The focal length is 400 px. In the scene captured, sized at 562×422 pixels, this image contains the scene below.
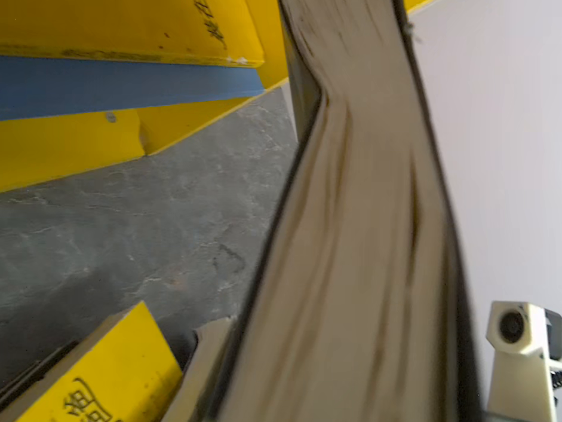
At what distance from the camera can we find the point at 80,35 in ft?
0.679

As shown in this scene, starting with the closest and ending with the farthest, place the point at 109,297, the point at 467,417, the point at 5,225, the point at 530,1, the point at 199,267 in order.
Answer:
the point at 467,417 < the point at 5,225 < the point at 109,297 < the point at 199,267 < the point at 530,1

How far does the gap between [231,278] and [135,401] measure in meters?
0.184

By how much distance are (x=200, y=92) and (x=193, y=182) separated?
0.650ft

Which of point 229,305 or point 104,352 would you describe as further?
point 229,305

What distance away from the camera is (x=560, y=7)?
0.513 metres

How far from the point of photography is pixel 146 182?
1.374ft

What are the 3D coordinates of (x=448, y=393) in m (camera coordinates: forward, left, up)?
(0.049, -0.022, -0.022)

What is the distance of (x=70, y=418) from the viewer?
0.253 meters

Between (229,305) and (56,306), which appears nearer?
(56,306)

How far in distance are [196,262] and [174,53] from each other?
22.8cm

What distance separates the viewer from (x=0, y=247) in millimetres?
310

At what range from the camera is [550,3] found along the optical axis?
0.518 metres

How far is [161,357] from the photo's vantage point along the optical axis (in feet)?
1.056

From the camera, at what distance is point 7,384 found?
28.8cm

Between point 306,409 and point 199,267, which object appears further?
point 199,267

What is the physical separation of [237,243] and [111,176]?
0.154m

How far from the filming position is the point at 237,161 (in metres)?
0.546

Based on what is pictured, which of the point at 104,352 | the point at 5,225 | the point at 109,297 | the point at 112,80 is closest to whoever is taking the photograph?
the point at 112,80

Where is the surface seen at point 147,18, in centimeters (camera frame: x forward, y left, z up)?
(24.3, 7.0, 10.0)

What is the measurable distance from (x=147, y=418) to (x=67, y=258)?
0.124 metres

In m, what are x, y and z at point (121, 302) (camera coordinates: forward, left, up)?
(0.361, 0.120, -0.067)

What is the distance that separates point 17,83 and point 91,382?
0.532 ft
